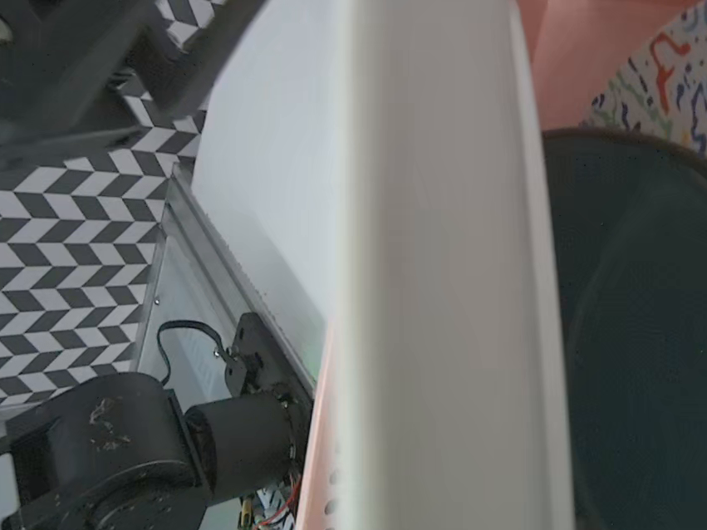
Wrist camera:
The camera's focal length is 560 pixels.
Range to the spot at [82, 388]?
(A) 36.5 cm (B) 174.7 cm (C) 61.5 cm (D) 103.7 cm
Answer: (A) 36.5 cm
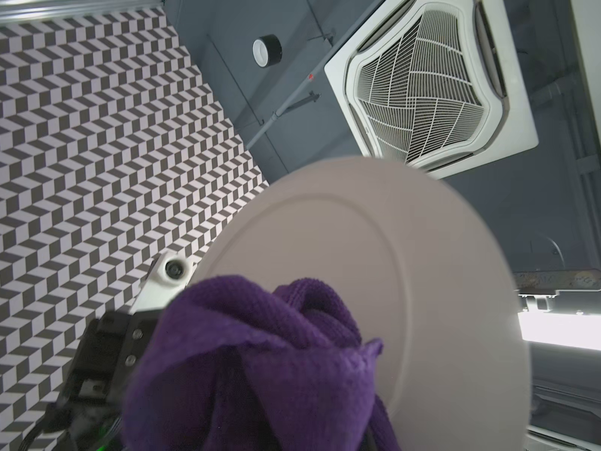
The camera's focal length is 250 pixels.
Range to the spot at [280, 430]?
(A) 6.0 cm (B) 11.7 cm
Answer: (A) 6.0 cm
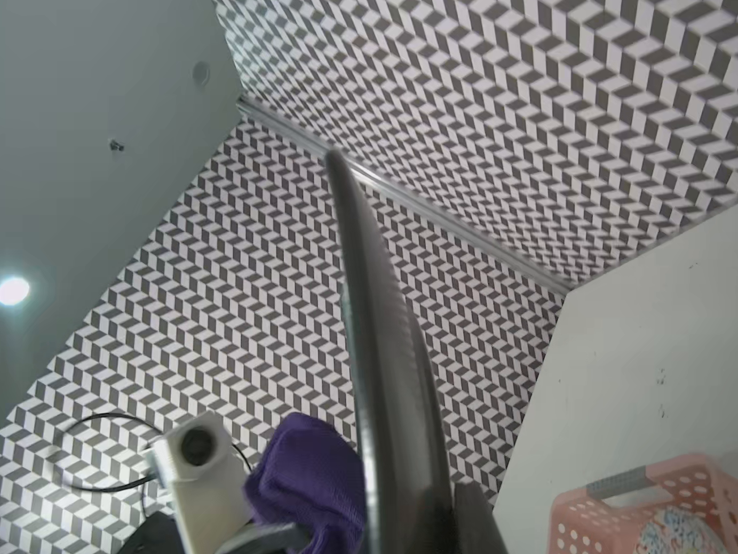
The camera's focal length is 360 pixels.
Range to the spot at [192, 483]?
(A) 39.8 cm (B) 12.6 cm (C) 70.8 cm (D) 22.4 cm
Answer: (D) 22.4 cm
